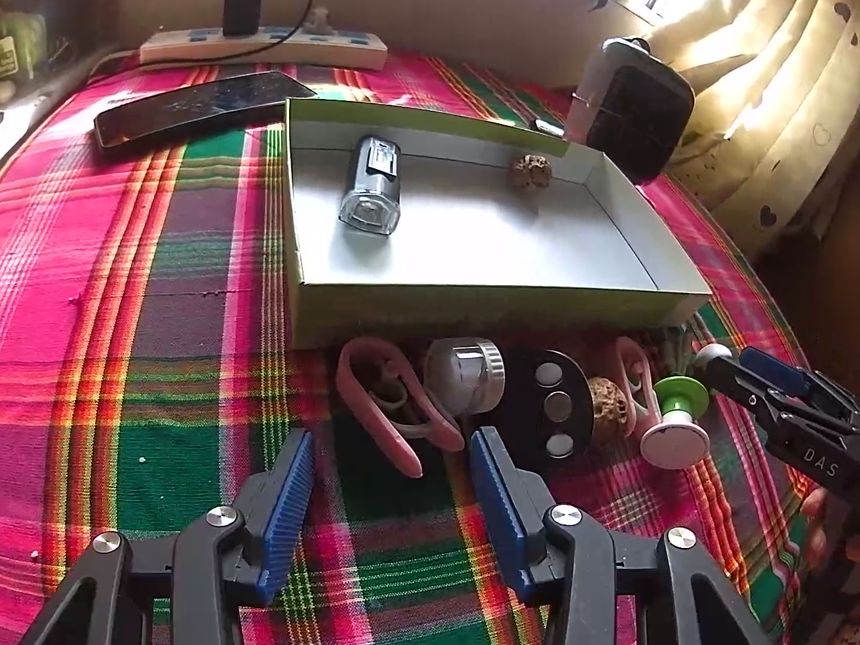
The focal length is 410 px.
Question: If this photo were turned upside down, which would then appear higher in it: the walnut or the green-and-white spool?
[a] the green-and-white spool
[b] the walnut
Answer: a

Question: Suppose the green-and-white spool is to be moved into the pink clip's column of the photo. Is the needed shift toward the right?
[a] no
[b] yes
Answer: a

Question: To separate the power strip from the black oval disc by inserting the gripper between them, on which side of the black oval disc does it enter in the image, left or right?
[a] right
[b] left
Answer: b

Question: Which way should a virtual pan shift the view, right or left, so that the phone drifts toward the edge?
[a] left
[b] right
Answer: b

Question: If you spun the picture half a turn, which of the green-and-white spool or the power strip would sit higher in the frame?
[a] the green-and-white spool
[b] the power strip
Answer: a

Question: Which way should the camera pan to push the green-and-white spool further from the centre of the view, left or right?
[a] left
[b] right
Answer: a

